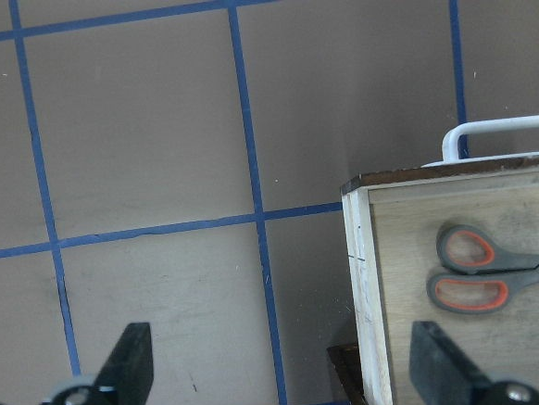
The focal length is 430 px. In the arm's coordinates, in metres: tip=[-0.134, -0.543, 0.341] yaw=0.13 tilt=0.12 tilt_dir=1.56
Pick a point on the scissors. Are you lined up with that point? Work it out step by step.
Scissors: at (495, 272)
Where the gripper would land: (262, 230)
Gap right in the image ≈ 0.205 m
Gap up in the image ≈ -0.030 m
Image right, in the arm's axes = (cos(yaw), sin(yaw)) = (cos(0.13), sin(0.13)) = (0.992, 0.130)
Image up, in the arm's axes = (-sin(yaw), cos(yaw)) = (-0.130, 0.992)
Move = gap right · image right + gap up · image up = 0.205 · (0.992, 0.130) + (-0.030) · (-0.130, 0.992) = (0.207, -0.003) m
Goal = tip + move = (-0.134, -0.543) + (0.207, -0.003) = (0.073, -0.546) m
Length of the move = √(0.207² + (-0.003)²) = 0.207 m
Lined up (within 0.02 m)? 0.207 ≥ 0.02, so no
